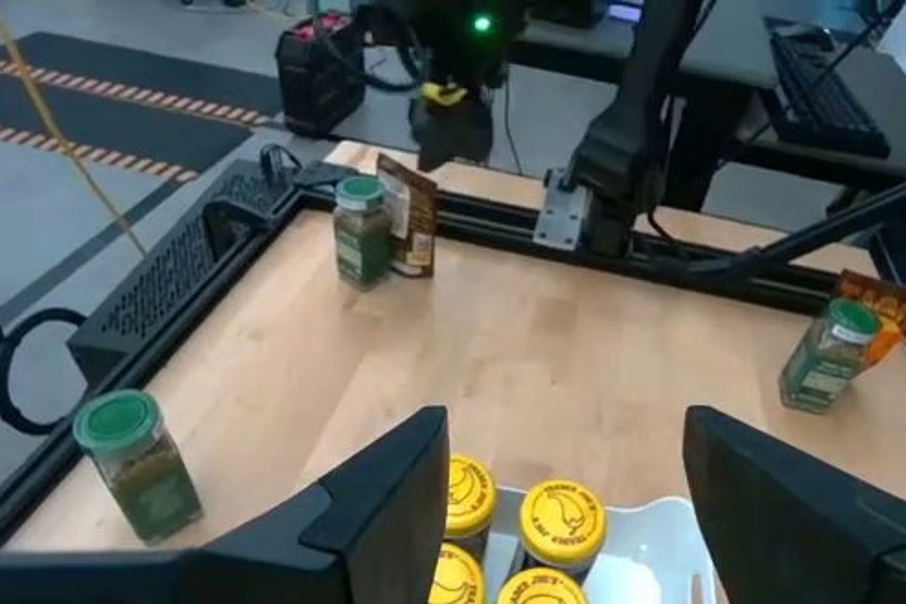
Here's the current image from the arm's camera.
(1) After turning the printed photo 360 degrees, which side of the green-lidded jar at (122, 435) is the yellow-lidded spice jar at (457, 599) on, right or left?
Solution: right
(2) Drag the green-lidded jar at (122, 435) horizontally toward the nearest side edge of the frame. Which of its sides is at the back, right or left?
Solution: right
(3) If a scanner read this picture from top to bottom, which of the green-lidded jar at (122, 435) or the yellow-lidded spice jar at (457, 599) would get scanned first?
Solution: the green-lidded jar
